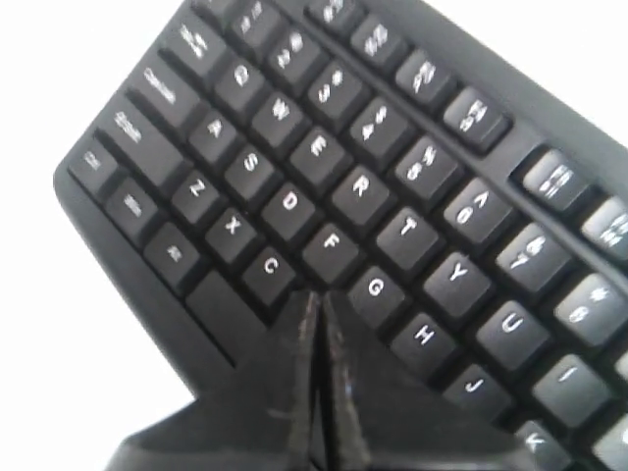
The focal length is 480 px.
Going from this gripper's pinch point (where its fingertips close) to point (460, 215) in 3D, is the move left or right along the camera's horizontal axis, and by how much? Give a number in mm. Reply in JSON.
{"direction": "right", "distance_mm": 41}

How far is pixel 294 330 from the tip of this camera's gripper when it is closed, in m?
0.029

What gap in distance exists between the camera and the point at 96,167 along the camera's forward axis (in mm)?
182

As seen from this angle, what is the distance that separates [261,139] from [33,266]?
0.386ft

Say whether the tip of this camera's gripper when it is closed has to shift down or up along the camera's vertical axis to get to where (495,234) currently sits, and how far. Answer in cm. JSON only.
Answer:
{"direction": "up", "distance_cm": 2.9}

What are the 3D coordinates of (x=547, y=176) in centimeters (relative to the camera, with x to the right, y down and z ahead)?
(6.4, -1.1, 13.4)

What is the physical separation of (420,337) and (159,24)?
0.502 feet

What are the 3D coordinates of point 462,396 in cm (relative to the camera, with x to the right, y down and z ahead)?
(4.1, 5.0, 13.4)

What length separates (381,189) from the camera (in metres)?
0.146

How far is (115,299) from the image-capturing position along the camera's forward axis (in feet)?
0.627

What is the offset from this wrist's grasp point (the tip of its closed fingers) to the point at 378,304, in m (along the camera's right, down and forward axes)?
(0.018, -0.007, 0.024)

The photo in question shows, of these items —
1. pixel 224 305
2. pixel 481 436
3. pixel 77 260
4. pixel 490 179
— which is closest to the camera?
pixel 481 436

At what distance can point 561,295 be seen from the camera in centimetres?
13.0

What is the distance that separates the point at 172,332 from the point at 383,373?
111 millimetres

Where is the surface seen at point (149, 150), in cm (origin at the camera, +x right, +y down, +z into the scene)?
(-5.9, -2.4, 17.4)

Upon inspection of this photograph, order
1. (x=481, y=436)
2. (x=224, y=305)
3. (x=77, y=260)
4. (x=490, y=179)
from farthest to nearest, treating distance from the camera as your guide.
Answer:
(x=77, y=260), (x=224, y=305), (x=490, y=179), (x=481, y=436)

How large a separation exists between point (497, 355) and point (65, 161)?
16.8 cm

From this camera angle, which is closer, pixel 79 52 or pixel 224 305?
pixel 224 305

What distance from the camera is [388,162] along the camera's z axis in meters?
0.148

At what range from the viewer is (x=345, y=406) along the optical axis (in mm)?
66

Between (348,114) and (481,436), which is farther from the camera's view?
(348,114)

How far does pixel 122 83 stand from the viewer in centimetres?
18.3

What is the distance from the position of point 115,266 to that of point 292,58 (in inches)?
3.91

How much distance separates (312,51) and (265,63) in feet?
0.056

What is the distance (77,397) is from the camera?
0.192 m

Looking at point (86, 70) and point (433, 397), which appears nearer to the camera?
point (433, 397)

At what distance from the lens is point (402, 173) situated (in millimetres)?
145
